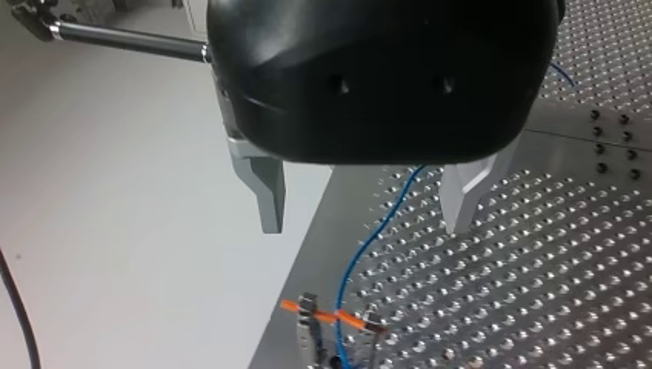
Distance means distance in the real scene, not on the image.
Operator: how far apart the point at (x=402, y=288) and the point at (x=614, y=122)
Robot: 33.0 centimeters
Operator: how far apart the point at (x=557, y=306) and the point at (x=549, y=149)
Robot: 19.0 centimeters
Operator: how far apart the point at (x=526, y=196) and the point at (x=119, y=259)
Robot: 39.4 centimeters
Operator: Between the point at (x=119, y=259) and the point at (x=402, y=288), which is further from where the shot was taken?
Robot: The point at (x=119, y=259)
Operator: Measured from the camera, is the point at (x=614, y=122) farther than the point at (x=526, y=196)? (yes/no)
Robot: Yes
